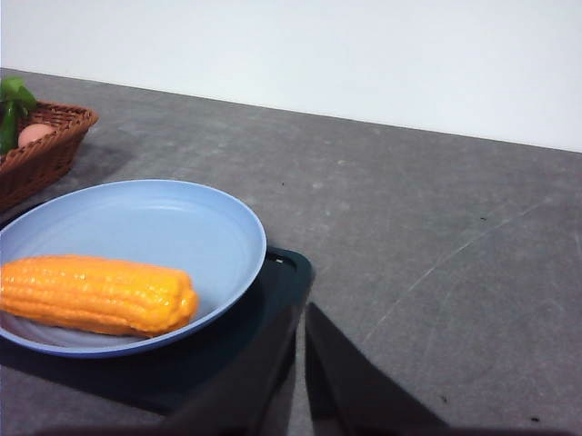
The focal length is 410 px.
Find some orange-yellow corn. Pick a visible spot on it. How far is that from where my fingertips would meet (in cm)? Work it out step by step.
Where the fingertips would meet: pixel (301, 315), depth: about 12.3 cm
Orange-yellow corn: pixel (95, 294), depth: about 24.2 cm
Forward = object depth - fingertip depth = 24.2 - 12.3 = 11.9 cm
Right of the fingertips: about -12.0 cm
Down from the fingertips: about 1.6 cm
Total distance = sqrt(forward^2 + right^2 + down^2) = sqrt(11.9^2 + (-12.0)^2 + 1.6^2) = 17.0 cm
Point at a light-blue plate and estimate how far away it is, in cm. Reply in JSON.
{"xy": [165, 222], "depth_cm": 37.1}
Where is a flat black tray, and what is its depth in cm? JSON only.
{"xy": [274, 301], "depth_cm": 30.6}
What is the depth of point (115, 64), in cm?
76.0
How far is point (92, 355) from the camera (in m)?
0.224
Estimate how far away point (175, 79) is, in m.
0.748
